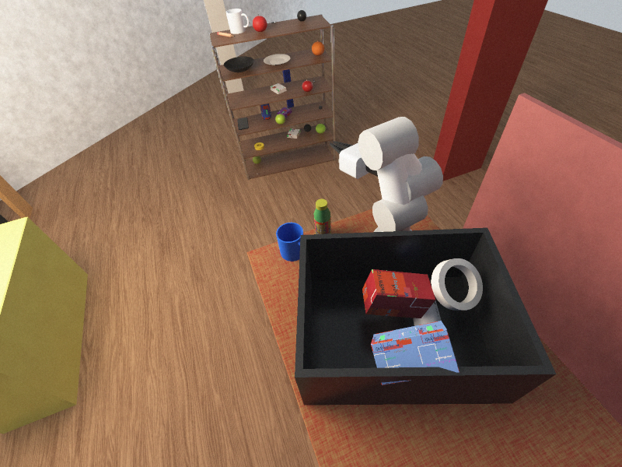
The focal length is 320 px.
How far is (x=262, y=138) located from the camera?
2.48 metres

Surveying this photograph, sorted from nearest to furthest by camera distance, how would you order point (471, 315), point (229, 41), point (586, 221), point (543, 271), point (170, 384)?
point (471, 315) < point (586, 221) < point (543, 271) < point (170, 384) < point (229, 41)

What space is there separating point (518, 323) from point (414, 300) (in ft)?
0.58

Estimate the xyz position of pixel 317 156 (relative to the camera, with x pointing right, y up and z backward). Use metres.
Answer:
(0.053, 0.612, -2.586)

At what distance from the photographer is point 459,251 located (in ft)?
2.39

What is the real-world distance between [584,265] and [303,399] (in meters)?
0.84

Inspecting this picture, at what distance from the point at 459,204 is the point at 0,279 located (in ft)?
8.00

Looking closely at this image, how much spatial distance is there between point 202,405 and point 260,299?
0.57 m

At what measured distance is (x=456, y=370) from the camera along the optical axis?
19.84 inches

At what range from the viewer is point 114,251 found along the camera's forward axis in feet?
6.83

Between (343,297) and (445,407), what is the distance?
0.30 meters

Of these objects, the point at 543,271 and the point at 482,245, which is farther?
the point at 543,271

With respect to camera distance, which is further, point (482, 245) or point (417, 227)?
point (417, 227)

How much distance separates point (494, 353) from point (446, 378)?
212mm

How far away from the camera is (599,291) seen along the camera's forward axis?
0.87 m

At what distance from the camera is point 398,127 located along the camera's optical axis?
2.228 feet

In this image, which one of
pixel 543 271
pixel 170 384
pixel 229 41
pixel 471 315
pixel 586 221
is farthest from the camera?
pixel 229 41

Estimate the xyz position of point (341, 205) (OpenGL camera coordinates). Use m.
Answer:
(0.210, 0.188, -2.210)

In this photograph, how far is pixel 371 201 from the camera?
87.16 inches

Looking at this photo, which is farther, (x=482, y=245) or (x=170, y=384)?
(x=170, y=384)

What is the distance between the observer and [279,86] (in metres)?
2.16

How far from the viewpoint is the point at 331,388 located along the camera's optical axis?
1.835 ft

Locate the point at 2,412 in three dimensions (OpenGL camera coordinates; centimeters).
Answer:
(-124.9, -72.3, -131.1)
